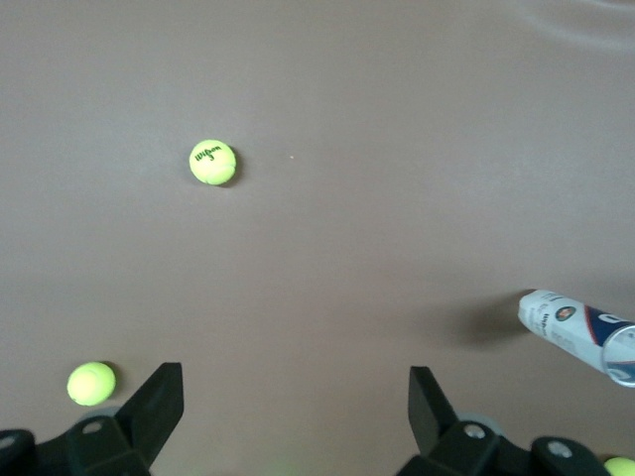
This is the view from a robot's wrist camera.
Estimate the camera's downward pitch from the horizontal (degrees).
approximately 85 deg
